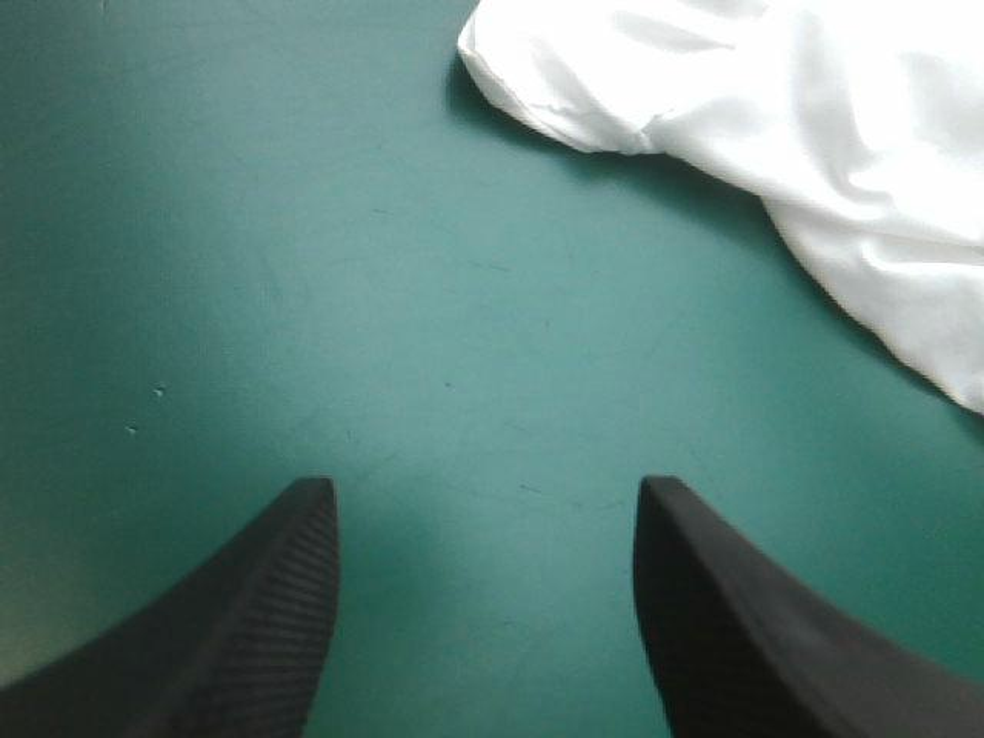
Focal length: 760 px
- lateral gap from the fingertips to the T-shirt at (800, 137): 10.9 centimetres right
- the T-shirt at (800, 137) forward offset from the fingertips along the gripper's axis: 17.1 centimetres
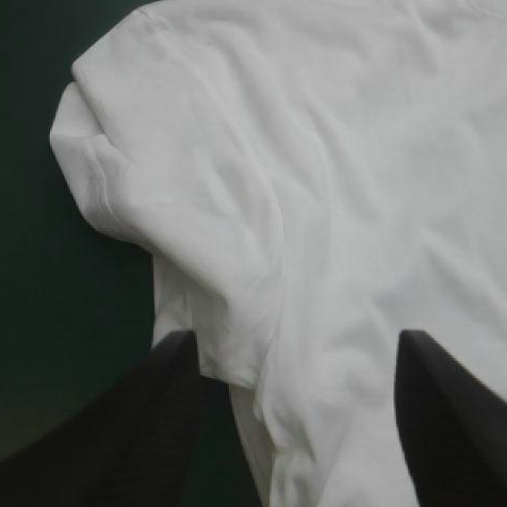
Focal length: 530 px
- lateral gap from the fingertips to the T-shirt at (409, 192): 6.1 centimetres right
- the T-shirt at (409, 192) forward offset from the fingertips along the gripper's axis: 17.3 centimetres
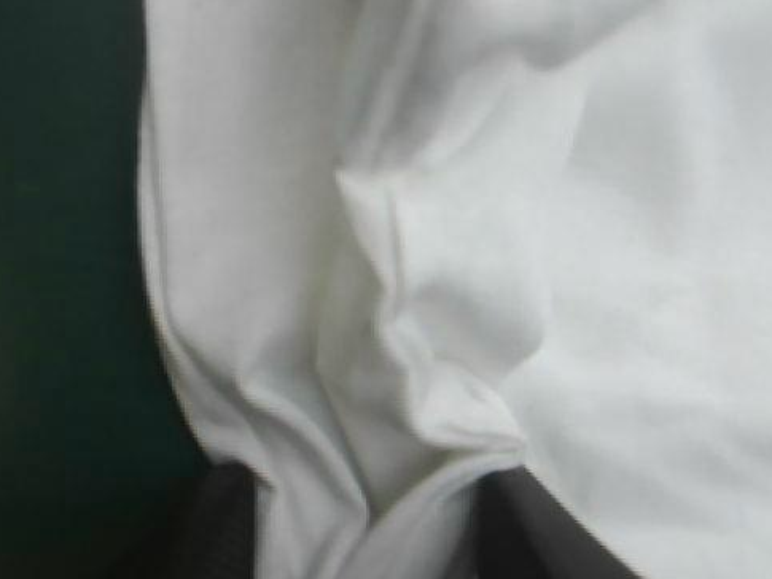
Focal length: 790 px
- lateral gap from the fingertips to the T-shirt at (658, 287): 4.4 centimetres right
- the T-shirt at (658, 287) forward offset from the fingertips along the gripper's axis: 1.4 centimetres
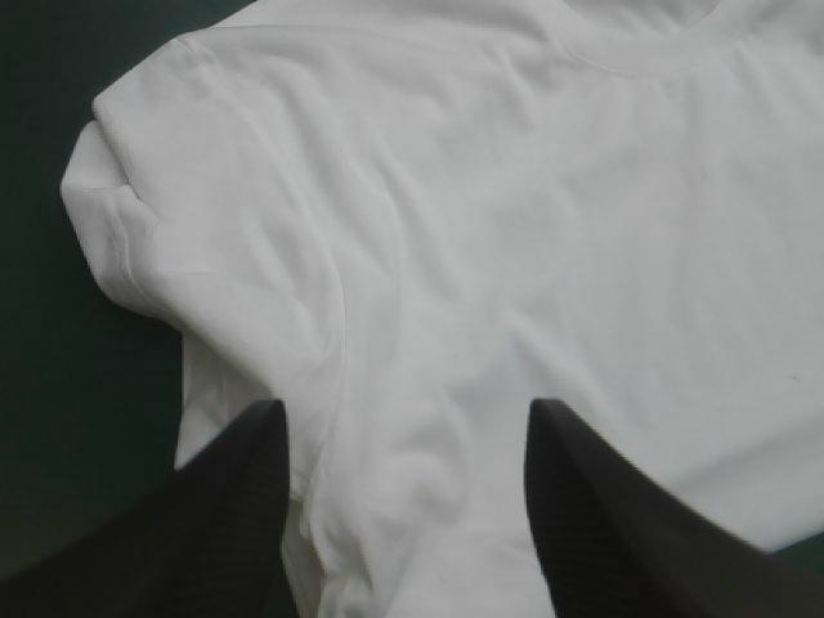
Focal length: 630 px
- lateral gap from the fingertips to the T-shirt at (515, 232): 5.2 centimetres right
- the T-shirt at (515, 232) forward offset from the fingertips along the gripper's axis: 18.7 centimetres
